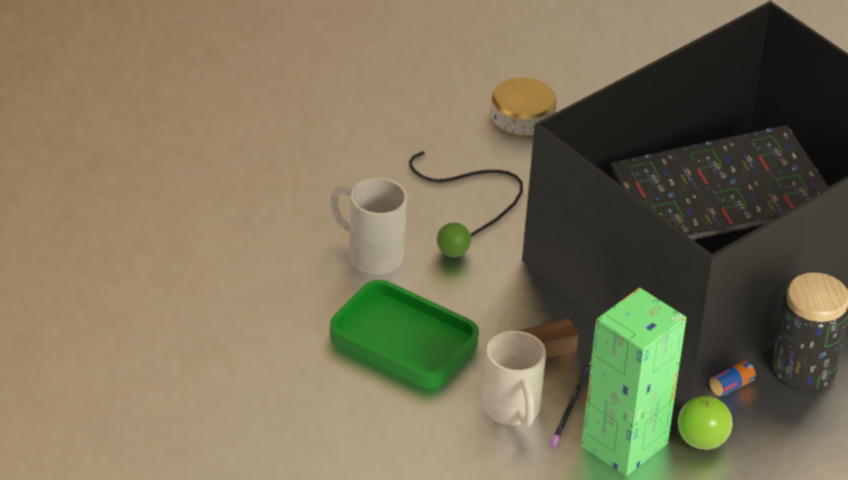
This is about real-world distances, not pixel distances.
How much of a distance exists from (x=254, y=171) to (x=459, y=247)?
0.999ft

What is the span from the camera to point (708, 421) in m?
3.434

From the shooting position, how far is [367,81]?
155.41 inches

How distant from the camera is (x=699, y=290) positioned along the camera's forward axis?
3434 millimetres

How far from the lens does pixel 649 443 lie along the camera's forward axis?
11.274 feet

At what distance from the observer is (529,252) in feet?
12.066

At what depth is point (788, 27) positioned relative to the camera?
3744mm

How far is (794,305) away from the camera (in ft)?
11.423

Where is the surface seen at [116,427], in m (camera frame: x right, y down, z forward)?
(-0.355, 0.216, 3.453)

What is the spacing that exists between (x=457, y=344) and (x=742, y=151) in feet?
1.420

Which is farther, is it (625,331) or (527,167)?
(527,167)

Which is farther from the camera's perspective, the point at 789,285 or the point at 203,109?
the point at 203,109

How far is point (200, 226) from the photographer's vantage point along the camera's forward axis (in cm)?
371.8

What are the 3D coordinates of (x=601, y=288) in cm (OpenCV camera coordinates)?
(21.3, 5.8, 358.8)

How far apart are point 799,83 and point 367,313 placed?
0.633 meters

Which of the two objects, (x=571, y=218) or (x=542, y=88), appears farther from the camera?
(x=542, y=88)

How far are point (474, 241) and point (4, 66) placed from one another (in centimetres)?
68.9
